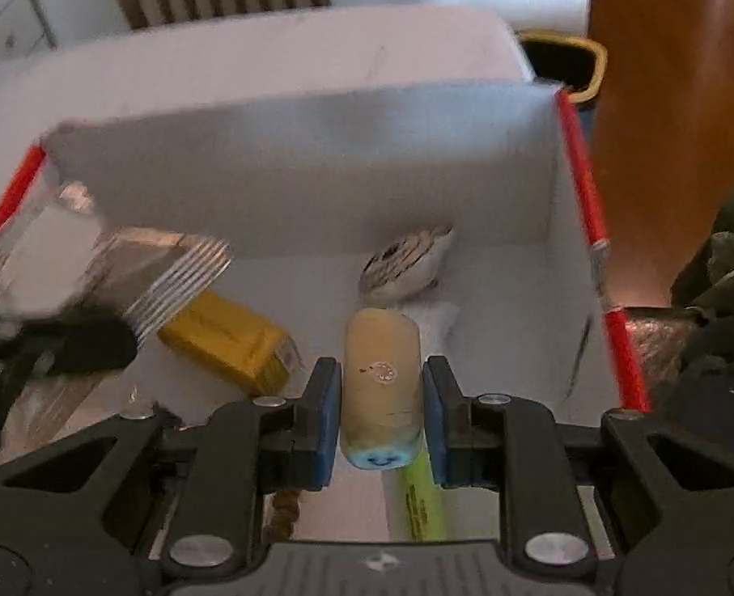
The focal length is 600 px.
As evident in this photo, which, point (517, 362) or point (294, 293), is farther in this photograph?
point (294, 293)

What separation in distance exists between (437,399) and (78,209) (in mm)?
123

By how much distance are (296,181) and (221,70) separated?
244 mm

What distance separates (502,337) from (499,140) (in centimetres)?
9.9

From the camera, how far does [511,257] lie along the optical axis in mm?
329

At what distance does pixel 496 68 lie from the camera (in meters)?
0.44

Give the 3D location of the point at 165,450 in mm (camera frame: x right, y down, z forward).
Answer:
(-31, 24, 87)

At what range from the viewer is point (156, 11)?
111.0cm

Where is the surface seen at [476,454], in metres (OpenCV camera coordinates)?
(0.018, 0.026, 0.097)

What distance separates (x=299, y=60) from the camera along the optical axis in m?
0.48

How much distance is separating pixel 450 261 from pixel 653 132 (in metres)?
1.37

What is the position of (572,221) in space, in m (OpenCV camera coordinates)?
(0.083, -0.030, 0.234)

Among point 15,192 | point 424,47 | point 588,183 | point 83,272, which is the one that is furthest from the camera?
point 424,47

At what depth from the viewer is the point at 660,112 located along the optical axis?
1476 millimetres

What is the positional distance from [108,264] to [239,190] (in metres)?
0.15

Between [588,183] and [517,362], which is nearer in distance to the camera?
[588,183]

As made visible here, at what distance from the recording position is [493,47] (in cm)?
45.6

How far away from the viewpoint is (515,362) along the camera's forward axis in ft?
0.96

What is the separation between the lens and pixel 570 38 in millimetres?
1216

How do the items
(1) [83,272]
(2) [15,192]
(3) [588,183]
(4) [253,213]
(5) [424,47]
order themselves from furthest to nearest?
(5) [424,47], (4) [253,213], (2) [15,192], (3) [588,183], (1) [83,272]

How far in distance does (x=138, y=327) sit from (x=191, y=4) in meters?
1.15

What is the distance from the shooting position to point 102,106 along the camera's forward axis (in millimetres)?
492

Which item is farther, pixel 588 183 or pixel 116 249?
pixel 588 183
